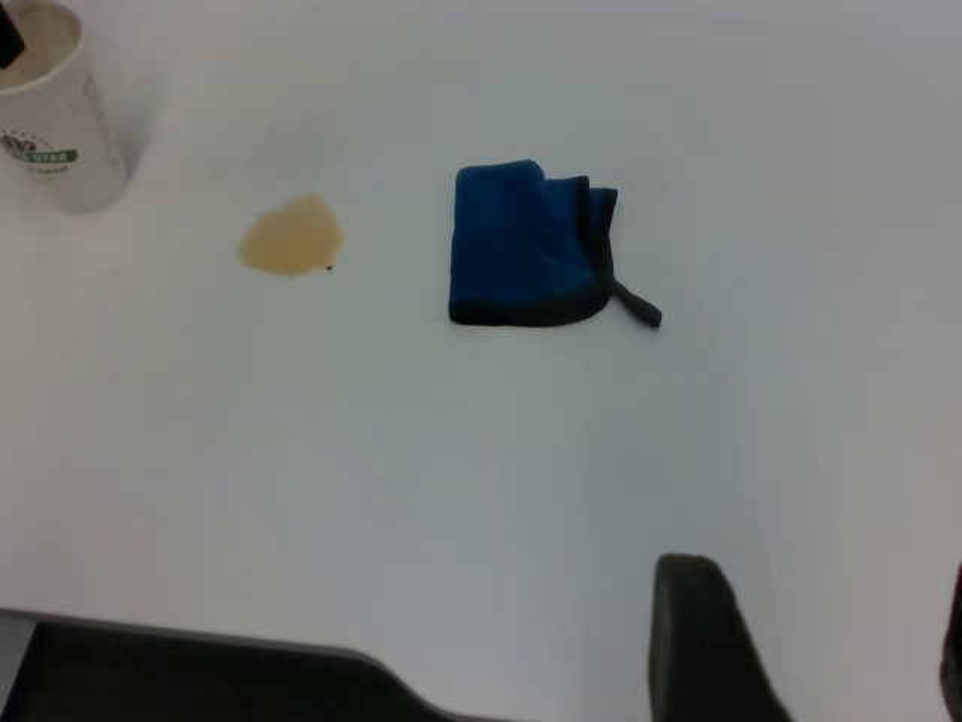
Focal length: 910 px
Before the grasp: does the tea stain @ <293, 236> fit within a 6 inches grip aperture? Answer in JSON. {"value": true}
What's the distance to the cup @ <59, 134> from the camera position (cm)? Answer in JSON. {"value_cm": 56.5}
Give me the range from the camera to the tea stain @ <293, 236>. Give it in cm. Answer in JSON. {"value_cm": 61.4}
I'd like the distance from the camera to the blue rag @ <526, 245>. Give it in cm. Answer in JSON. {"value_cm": 59.0}
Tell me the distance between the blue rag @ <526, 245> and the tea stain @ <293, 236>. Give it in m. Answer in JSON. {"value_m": 0.157}
